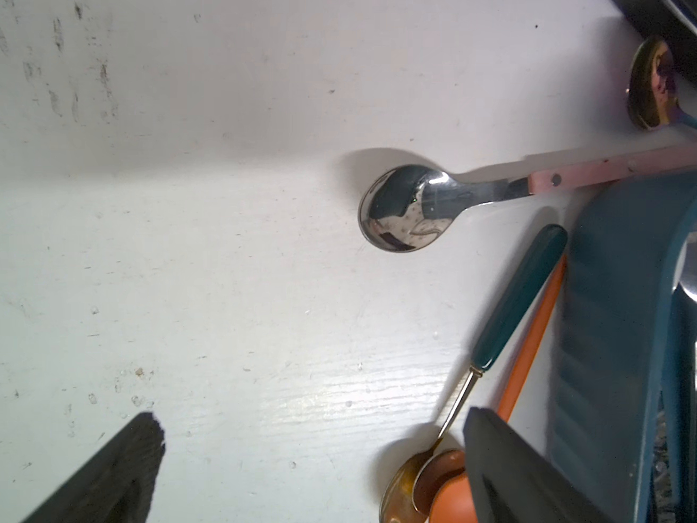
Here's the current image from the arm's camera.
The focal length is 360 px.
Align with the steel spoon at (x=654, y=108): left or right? right
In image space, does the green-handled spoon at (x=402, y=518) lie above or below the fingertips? below
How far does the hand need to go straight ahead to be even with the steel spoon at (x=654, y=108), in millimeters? approximately 131 mm
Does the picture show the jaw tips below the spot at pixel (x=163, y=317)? yes
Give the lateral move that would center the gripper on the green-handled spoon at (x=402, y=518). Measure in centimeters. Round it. right 5 cm
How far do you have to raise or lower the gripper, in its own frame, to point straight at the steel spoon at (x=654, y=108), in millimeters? up 55 mm
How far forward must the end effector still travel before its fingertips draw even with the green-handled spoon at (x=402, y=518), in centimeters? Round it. approximately 5 cm
